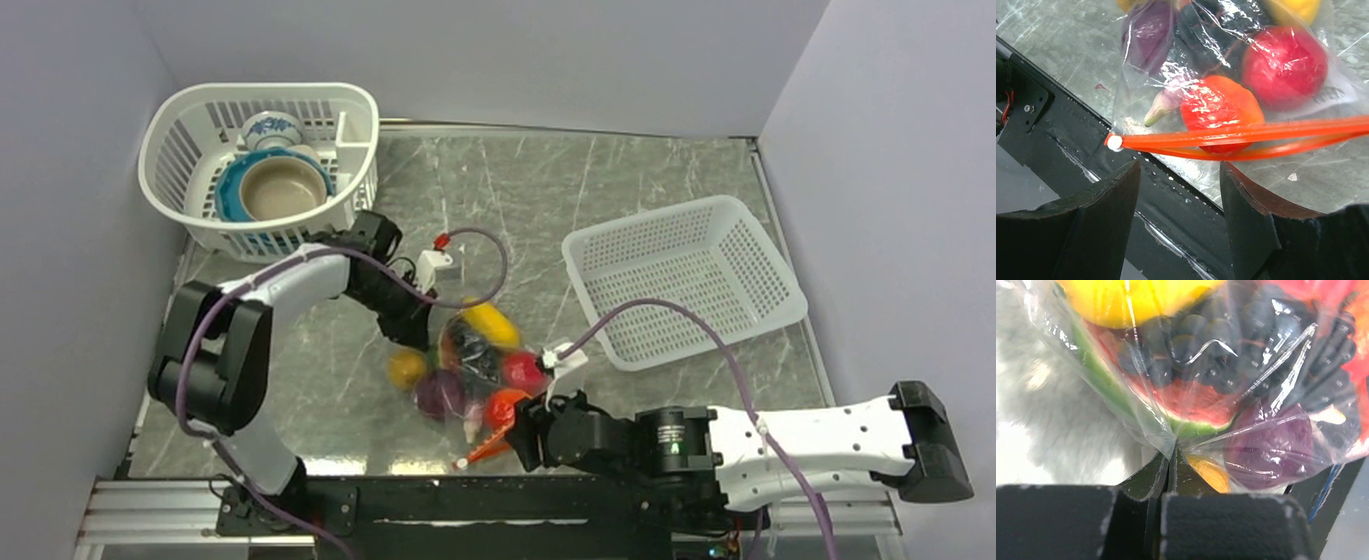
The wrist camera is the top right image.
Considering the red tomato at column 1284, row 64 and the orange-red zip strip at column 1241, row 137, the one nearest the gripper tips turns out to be the orange-red zip strip.
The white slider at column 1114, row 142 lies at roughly 22.9 cm from the camera.
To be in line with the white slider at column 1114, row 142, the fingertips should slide 6.7 cm left.
